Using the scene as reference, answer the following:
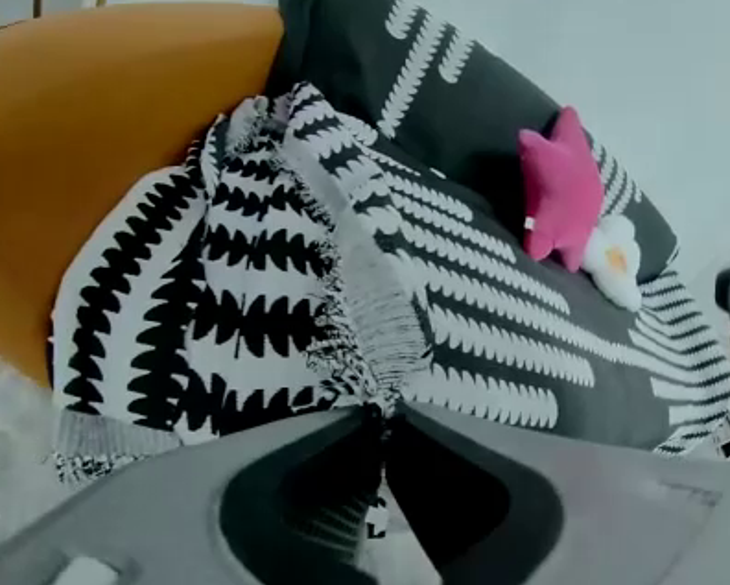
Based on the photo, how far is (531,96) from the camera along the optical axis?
0.449 metres

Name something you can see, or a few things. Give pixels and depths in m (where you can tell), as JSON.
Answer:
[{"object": "orange chair", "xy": [23, 146]}, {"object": "pink star cushion", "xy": [552, 178]}, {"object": "blanket", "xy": [216, 285]}, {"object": "sofa", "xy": [347, 28], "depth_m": 0.390}]

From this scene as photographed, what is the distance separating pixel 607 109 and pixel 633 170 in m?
0.228

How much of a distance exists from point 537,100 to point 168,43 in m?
0.651

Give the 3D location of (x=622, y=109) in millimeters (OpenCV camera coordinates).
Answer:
(722, -506, 500)

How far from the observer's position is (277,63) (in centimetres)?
38.0

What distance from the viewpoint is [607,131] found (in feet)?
1.740

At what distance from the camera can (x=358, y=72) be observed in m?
0.439

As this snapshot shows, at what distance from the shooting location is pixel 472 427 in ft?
0.275

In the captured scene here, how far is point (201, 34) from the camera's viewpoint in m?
0.218

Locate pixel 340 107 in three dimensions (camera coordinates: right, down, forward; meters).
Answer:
(-0.053, -0.354, 0.472)

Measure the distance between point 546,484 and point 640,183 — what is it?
1.075 metres

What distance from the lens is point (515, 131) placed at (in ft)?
1.603

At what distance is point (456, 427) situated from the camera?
0.278ft
